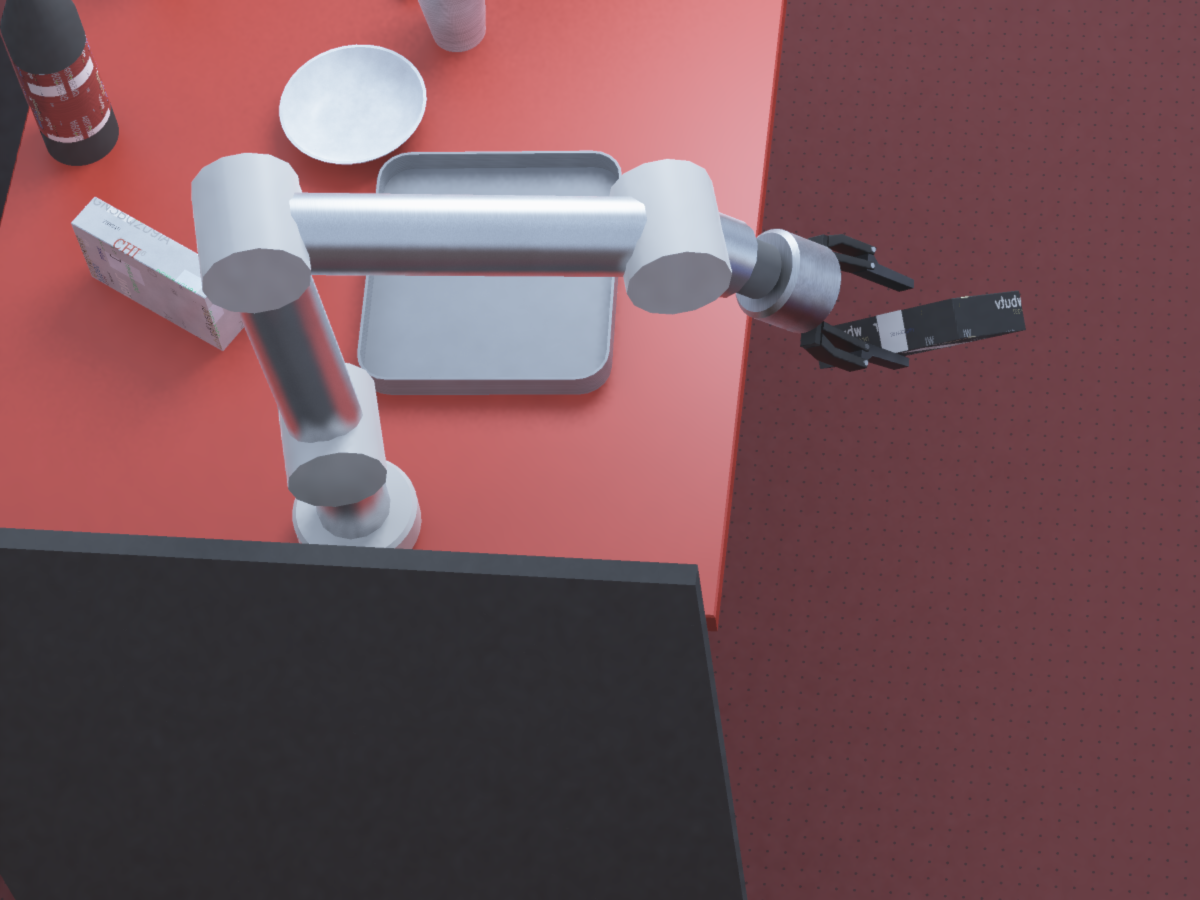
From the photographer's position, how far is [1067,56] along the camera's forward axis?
178.80 inches

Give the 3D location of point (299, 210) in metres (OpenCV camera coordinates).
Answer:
(-0.243, -0.193, 2.775)

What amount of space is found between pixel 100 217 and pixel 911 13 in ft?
5.323

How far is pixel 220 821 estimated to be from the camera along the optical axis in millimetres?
3382

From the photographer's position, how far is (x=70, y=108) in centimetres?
337.7

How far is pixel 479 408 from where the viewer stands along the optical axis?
3257 mm

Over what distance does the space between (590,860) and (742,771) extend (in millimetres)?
705

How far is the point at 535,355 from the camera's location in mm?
3278

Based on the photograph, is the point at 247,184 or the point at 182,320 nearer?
the point at 247,184

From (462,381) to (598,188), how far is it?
26.4cm

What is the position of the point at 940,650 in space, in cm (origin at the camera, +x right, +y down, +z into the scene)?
(40.6, 23.9, 410.0)

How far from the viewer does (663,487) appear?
319.1 centimetres

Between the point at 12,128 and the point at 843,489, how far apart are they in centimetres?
116.4

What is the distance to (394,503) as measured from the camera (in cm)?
317.0

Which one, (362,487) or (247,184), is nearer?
(247,184)

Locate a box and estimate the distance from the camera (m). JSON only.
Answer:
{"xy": [940, 324], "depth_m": 2.992}

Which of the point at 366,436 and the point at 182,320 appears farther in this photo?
the point at 182,320

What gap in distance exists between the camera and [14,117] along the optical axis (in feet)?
14.481
